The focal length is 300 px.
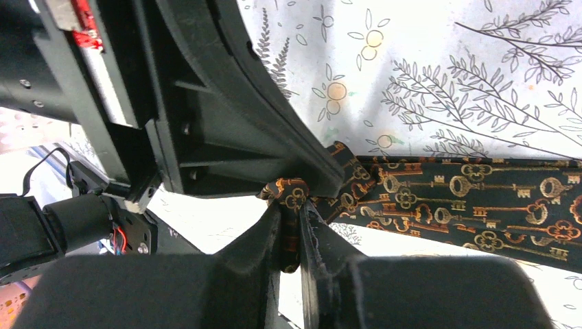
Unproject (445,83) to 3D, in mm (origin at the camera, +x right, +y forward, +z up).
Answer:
(79, 152, 43)

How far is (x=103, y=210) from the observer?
1.211 feet

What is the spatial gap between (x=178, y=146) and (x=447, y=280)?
115mm

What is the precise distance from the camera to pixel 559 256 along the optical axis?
0.137 meters

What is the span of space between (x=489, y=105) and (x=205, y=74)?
13.3 centimetres

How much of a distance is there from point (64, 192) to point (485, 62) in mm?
579

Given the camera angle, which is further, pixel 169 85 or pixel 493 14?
pixel 493 14

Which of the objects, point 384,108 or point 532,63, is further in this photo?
point 384,108

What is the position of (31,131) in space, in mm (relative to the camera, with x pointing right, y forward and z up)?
(-341, 382, 47)

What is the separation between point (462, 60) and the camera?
14.6 centimetres

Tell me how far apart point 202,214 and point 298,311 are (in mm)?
127

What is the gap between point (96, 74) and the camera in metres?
0.090

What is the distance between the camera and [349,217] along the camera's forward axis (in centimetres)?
19.6

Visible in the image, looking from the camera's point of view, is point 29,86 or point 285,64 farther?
point 285,64

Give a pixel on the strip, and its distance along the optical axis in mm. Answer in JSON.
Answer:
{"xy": [480, 205], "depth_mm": 145}

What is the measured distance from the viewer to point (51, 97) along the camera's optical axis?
11.0 cm

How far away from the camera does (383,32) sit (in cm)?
16.3

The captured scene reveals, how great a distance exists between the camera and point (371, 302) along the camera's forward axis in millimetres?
33
